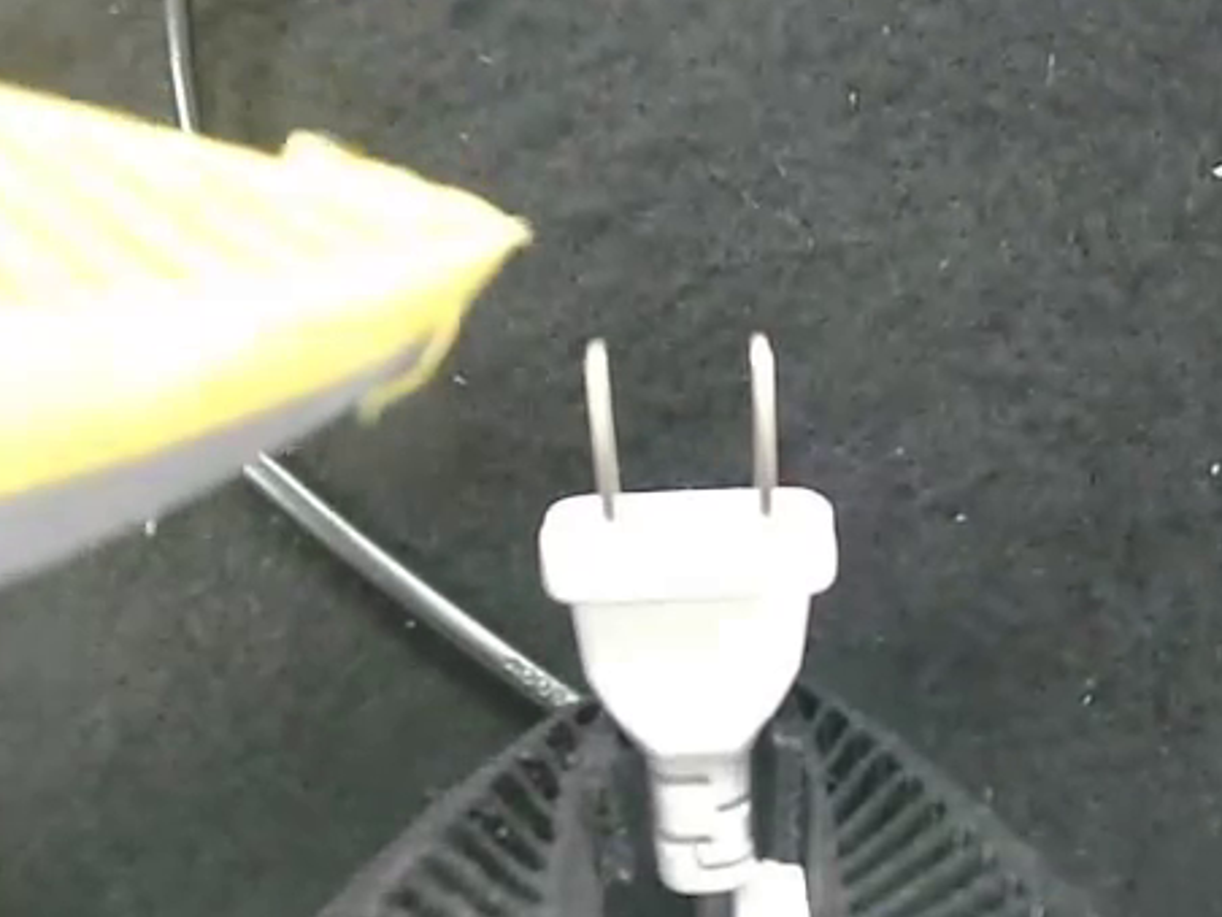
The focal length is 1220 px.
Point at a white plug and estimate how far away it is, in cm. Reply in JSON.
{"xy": [688, 588], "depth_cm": 11.0}
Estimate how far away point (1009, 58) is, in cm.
17.9
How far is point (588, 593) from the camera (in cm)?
11.0
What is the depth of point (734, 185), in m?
0.17
